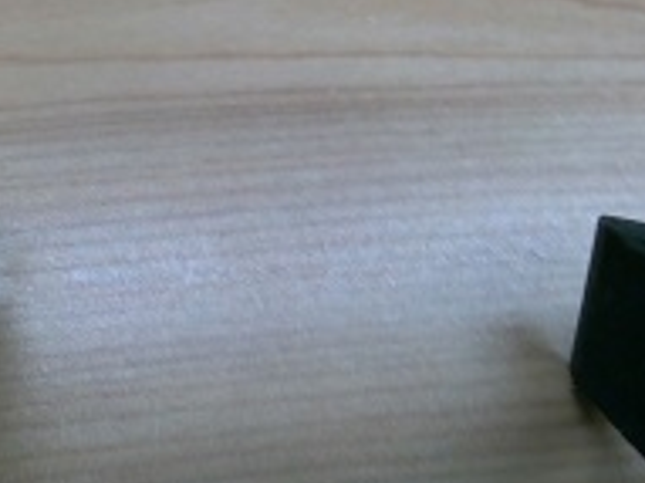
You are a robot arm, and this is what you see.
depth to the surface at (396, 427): 4.0 inches
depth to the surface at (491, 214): 4.5 inches
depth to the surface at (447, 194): 4.5 inches
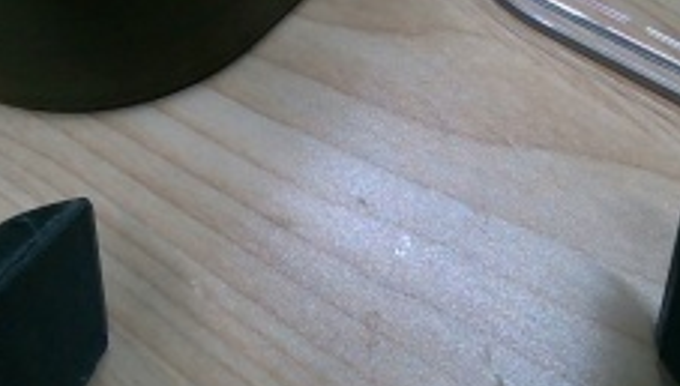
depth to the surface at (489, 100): 4.8 inches
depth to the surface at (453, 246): 4.2 inches
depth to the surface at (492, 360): 3.9 inches
